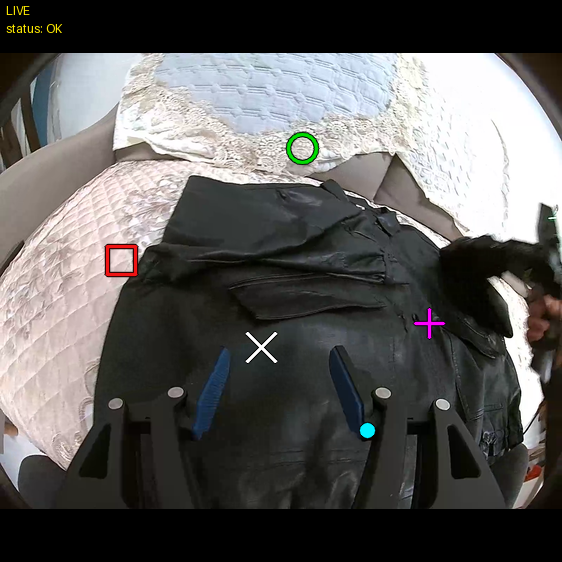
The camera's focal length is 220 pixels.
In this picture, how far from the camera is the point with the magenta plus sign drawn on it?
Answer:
About 23.6 cm from the camera.
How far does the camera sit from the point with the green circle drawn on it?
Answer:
37.5 cm from the camera.
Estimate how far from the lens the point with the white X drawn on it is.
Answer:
14.6 cm from the camera.
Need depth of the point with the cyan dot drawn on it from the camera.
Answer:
5.8 cm from the camera.
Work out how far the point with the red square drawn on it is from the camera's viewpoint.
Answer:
Maybe 18.3 cm.
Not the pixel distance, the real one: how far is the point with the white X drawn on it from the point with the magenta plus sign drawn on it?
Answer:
It's about 23.2 cm.
